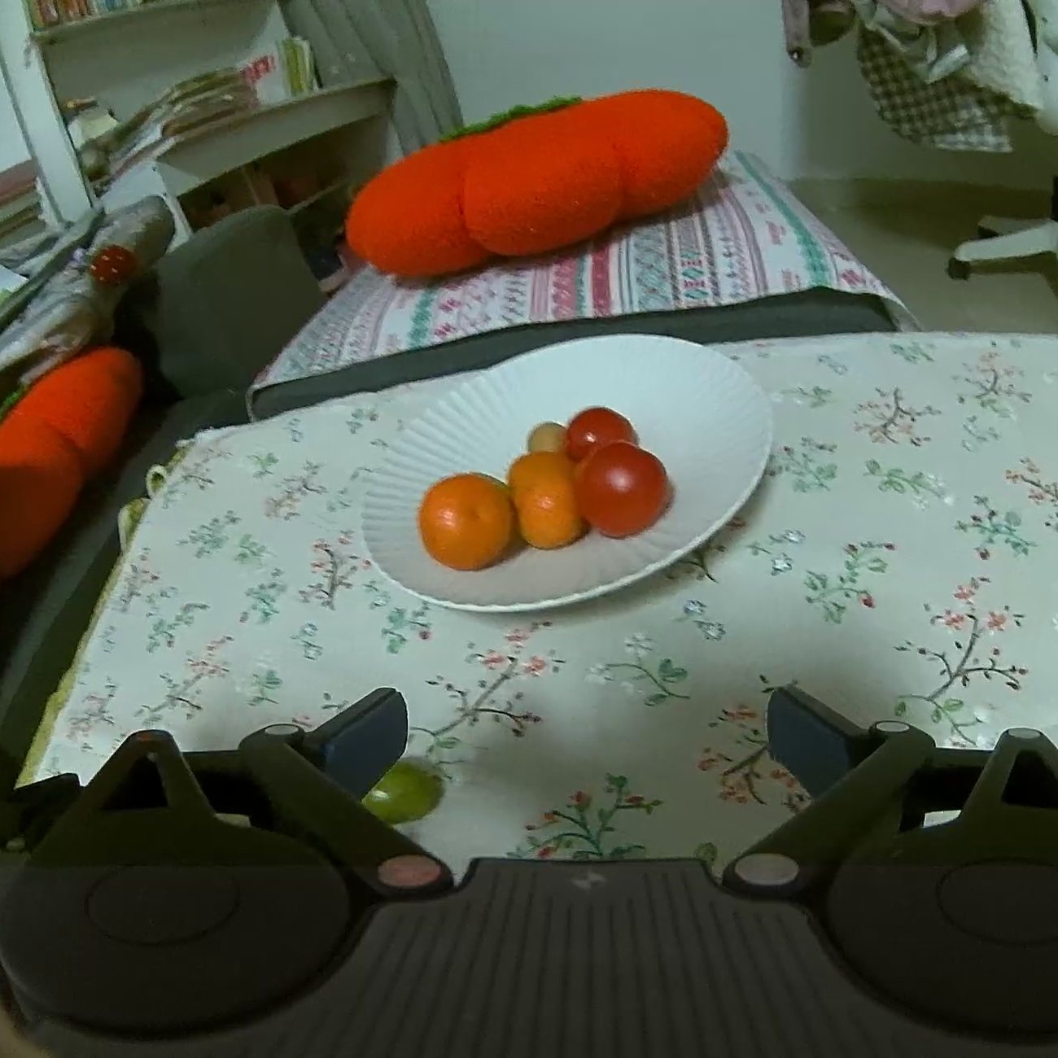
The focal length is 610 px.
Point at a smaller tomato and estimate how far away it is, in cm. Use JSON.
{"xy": [593, 427], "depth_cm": 30.9}
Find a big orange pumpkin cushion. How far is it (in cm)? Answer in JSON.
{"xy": [539, 181], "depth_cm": 38.2}
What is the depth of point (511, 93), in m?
1.47
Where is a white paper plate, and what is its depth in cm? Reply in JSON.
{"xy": [693, 405], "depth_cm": 31.4}
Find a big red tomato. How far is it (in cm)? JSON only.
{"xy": [621, 483], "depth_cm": 25.4}
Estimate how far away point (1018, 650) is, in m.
0.20
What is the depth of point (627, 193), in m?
0.40
